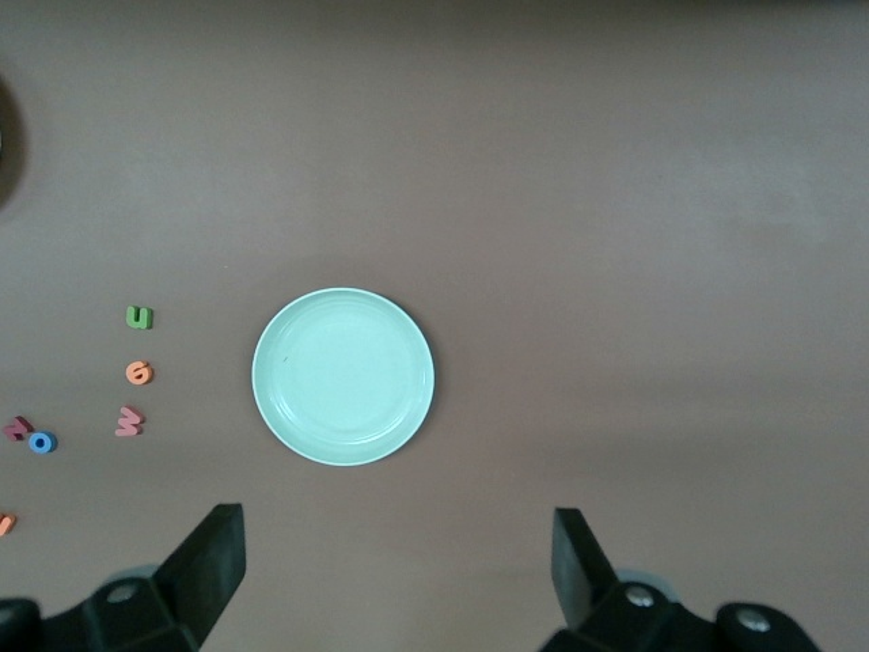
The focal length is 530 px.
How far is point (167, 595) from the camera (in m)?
0.11
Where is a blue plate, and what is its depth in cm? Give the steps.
Position in the image: (342, 359)
Edge pixels: (253, 376), (433, 376)
Apparent span = 433 − 253 = 180 px
Physical span ≈ 19.9 cm
Depth = focal length × physical span / apparent span = 530 × 19.9 / 180 = 58.6 cm
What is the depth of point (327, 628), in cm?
63.8
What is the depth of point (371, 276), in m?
0.58
